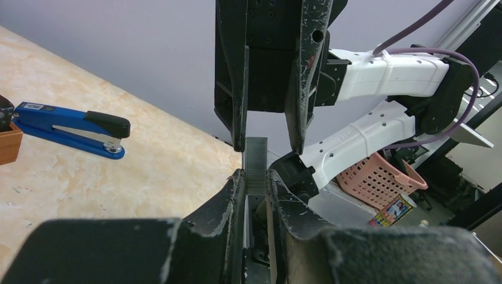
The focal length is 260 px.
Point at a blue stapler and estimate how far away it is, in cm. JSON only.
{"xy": [91, 131], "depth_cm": 39.0}
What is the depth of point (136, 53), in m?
0.640
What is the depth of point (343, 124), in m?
0.762
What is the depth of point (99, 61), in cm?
64.5
